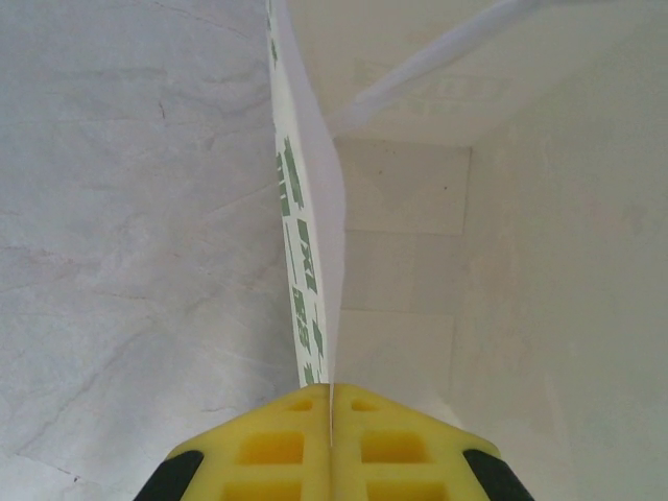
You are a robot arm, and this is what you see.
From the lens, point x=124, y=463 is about 312 mm away.
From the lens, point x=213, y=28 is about 308 mm away.
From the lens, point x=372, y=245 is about 230 mm away.
